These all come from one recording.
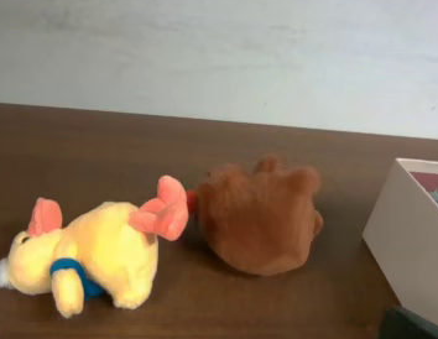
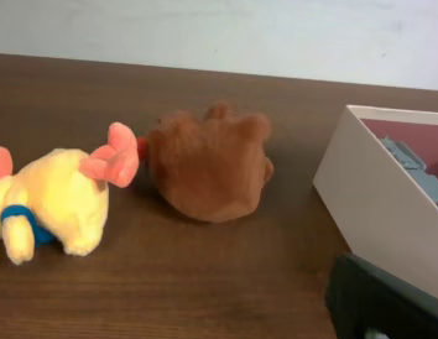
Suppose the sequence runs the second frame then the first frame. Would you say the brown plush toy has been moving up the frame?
no

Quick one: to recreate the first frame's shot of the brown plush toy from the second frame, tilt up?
yes

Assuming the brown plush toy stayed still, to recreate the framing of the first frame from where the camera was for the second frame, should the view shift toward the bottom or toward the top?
toward the top

